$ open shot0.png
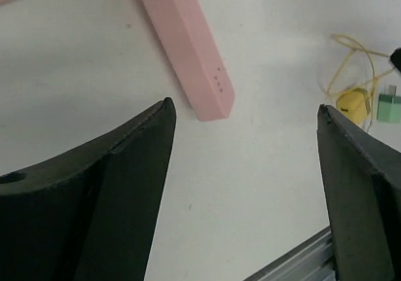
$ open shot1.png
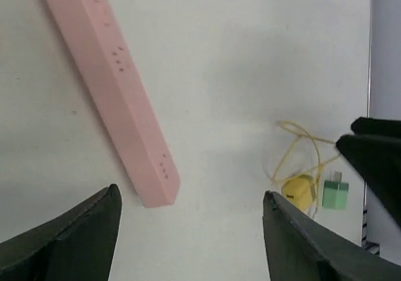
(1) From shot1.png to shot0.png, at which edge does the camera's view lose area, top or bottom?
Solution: top
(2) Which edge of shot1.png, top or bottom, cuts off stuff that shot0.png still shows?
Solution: bottom
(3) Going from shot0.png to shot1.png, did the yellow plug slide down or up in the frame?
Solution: down
